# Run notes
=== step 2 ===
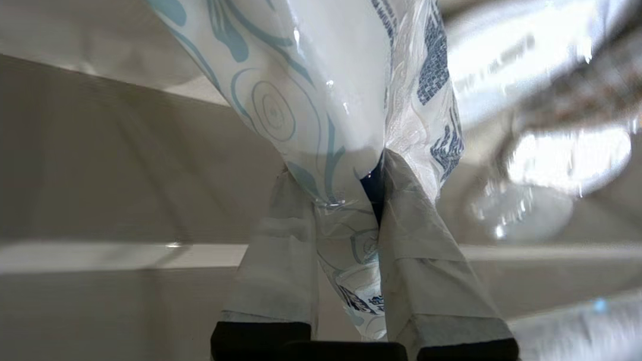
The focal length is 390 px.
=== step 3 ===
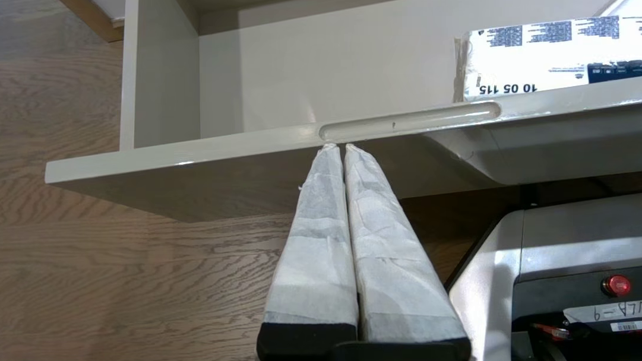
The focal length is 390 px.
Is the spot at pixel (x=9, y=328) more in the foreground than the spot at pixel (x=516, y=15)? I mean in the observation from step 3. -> No.
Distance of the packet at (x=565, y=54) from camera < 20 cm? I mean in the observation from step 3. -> No.
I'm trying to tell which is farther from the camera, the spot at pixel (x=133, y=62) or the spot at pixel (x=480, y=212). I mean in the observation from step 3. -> I'd go with the spot at pixel (x=480, y=212).
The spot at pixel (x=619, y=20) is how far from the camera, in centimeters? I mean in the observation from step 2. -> Around 41.4 cm.
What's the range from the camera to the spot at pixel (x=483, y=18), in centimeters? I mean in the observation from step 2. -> Approximately 35.3 cm.
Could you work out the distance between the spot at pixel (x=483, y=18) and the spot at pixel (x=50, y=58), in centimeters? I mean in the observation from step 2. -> Roughly 34.7 cm.
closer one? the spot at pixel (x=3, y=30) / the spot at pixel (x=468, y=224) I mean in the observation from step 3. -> That would be the spot at pixel (x=468, y=224).
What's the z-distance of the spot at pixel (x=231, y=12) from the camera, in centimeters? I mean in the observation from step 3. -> Roughly 57.4 cm from the viewpoint.
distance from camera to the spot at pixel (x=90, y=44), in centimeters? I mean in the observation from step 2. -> Depth: 25.1 cm.
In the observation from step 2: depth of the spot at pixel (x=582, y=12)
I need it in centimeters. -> 40.6 cm, roughly.
